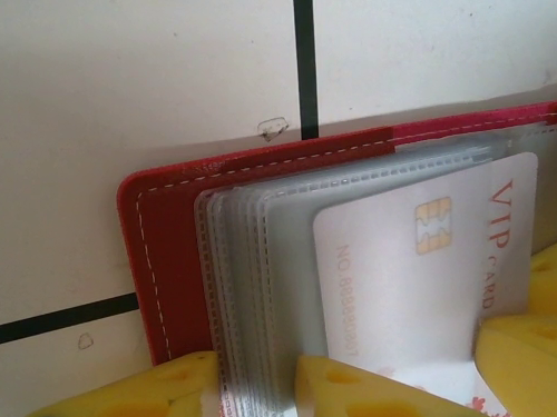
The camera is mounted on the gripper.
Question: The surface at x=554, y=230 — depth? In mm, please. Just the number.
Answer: 123

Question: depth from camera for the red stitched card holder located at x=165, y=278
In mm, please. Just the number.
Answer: 83

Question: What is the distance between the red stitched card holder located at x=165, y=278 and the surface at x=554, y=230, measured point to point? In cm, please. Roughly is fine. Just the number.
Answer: 10

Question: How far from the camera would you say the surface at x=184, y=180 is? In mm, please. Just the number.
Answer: 80

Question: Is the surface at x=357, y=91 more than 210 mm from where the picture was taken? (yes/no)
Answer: no

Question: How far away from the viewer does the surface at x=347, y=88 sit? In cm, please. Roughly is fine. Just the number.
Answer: 9

